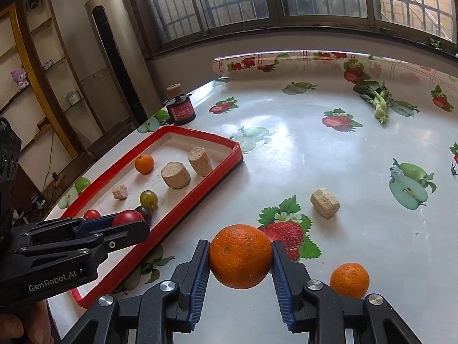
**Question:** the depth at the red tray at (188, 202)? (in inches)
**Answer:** 9.6

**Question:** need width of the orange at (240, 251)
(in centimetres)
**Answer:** 3.3

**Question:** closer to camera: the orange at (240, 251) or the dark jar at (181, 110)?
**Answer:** orange

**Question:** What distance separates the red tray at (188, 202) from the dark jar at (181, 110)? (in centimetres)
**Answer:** 27.3

